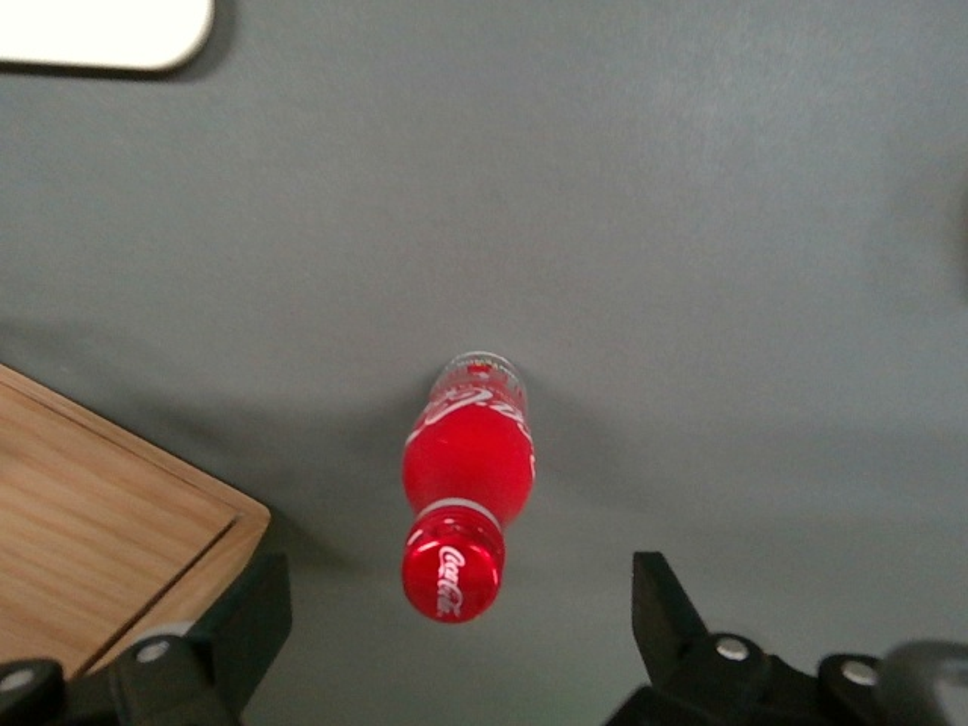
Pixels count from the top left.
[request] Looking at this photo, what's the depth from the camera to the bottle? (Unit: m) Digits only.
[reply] 0.203
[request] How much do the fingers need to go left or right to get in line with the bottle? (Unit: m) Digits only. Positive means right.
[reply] 0.002
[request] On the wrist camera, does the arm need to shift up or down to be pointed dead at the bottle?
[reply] up
